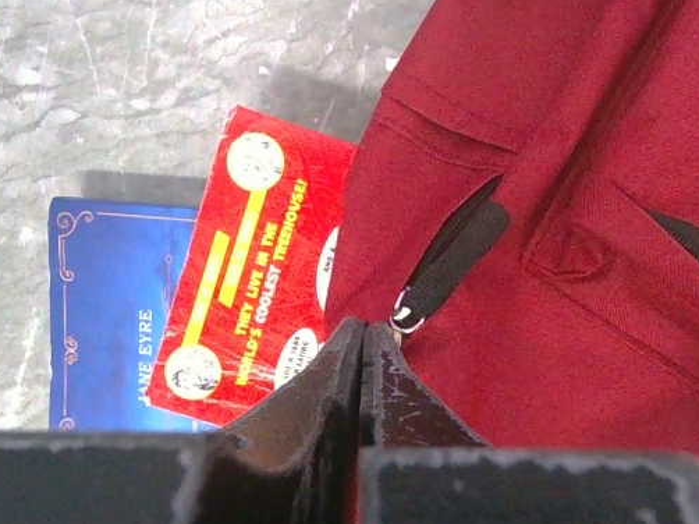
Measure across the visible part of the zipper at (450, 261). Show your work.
True size ≈ 1.6 cm
Edges: (430, 243), (466, 274)
Apparent size = sqrt((466 - 430)^2 + (274 - 243)^2) = 48 px
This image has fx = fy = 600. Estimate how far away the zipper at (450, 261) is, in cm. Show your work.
Depth = focal length * true size / apparent size = 600 * 1.6 / 48 = 20.0 cm
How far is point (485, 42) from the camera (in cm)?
22.3
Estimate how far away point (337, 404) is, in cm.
9.1
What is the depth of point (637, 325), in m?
0.225
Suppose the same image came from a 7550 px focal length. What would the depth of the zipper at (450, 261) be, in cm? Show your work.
Depth = focal length * true size / apparent size = 7550 * 1.6 / 48 = 251.7 cm
